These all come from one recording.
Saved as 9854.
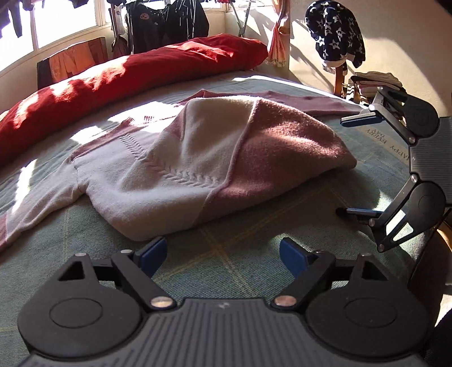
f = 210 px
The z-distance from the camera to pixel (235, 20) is 1.953 meters.
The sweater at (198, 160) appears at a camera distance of 0.239 meters.
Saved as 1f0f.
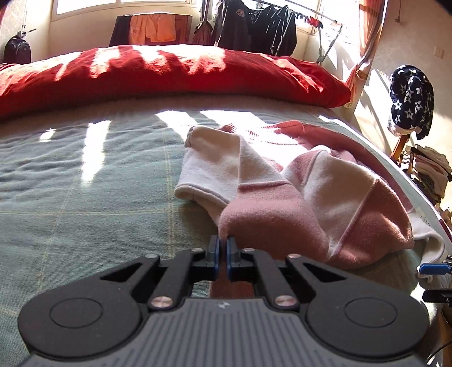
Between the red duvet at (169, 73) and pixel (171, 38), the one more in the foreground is the red duvet at (169, 73).
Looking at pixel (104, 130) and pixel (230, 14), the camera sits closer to pixel (104, 130).
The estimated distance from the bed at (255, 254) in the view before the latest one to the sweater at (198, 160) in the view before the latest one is 0.122 meters.
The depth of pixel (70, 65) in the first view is 1.110 meters.
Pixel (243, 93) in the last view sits 0.679 meters from the camera.
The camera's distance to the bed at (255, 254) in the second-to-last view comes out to 0.180 meters.
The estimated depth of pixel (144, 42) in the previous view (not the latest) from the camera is 1.142 meters.
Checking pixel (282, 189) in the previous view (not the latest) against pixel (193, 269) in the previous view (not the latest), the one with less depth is pixel (193, 269) in the previous view (not the latest).
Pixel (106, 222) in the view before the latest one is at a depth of 0.215 meters.
